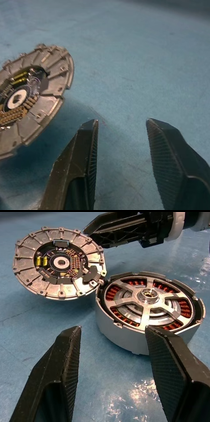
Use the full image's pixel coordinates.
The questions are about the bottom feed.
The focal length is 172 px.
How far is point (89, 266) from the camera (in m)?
0.177
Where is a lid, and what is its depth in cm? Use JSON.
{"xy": [58, 262], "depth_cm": 17.8}
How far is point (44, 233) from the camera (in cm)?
18.4
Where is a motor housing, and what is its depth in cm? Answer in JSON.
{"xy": [121, 333], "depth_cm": 14.2}
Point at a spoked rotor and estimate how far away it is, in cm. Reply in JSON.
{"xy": [148, 295], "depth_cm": 16.3}
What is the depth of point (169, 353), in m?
0.072
